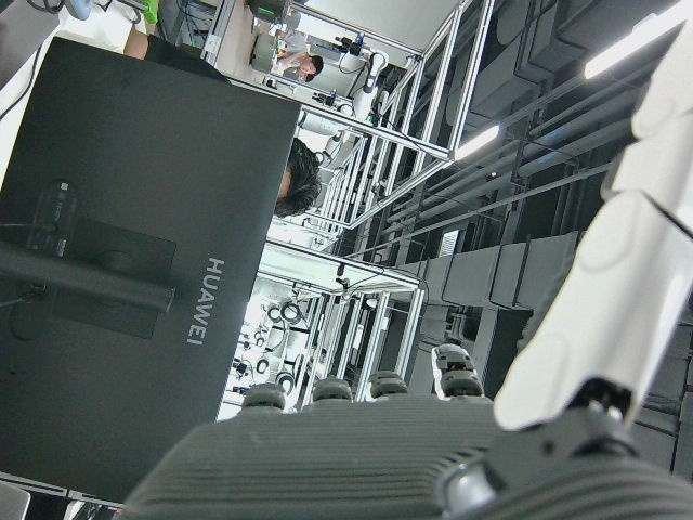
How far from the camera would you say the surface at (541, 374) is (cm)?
8.1cm
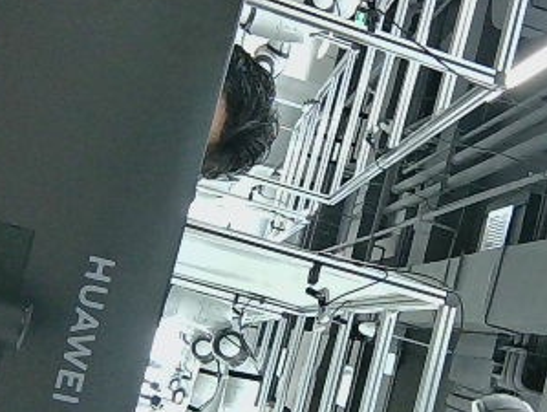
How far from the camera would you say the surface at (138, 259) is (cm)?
62.1cm
